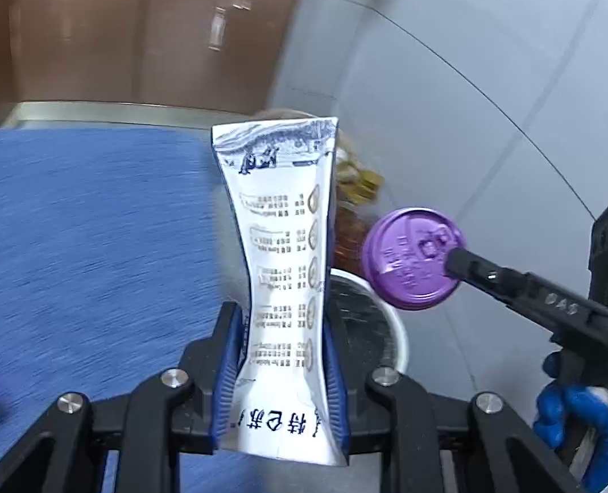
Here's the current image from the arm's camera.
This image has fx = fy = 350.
<question>Estimate how far from the lens point (29, 201) is. I need it in inches.</question>
<answer>9.7 inches or so.</answer>
<question>What distance separates point (115, 243) from the camera (inches)?</question>
<answer>10.1 inches or so.</answer>
<question>Which is nearer in depth, point (61, 182) or point (322, 188)?</question>
<answer>Point (322, 188), it seems.</answer>
<question>If I'm looking through this camera, how far away is point (472, 374) (inches)?</question>
<answer>Roughly 19.8 inches from the viewpoint.</answer>
